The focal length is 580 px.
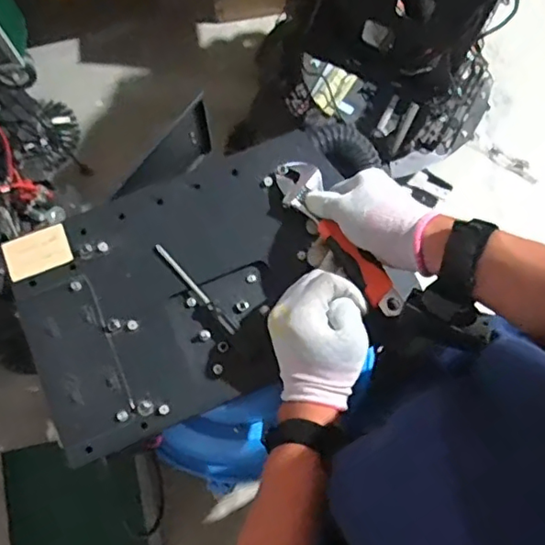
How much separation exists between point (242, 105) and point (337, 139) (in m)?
1.161

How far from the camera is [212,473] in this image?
641 millimetres

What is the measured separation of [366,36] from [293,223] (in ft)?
2.169

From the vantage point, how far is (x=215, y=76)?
1.714 metres

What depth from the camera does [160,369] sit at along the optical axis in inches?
21.13

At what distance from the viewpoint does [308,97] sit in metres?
1.356

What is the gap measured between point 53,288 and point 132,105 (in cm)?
120.6

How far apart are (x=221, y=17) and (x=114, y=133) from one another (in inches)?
17.13

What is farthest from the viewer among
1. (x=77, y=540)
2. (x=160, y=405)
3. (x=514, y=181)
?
(x=514, y=181)

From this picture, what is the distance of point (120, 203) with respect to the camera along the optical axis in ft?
1.887

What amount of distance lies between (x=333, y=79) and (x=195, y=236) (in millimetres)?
925

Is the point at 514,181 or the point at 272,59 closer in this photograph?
the point at 272,59

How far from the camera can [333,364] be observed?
0.469 meters

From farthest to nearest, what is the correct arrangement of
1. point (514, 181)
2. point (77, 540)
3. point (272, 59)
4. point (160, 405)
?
1. point (514, 181)
2. point (272, 59)
3. point (77, 540)
4. point (160, 405)

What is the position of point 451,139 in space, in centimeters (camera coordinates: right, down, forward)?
(42.7, -31.6, 138.9)

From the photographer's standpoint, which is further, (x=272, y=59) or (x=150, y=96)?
(x=150, y=96)

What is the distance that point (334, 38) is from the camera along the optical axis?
110.9 cm

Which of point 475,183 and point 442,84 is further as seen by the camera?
point 475,183

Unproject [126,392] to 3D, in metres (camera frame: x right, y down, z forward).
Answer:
(-0.133, 0.109, 0.529)

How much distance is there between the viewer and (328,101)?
1.384 metres

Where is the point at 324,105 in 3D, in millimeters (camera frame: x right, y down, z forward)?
(124, -399, 1391)

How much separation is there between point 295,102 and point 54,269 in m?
0.944

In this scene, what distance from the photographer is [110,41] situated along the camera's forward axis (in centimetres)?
166.5
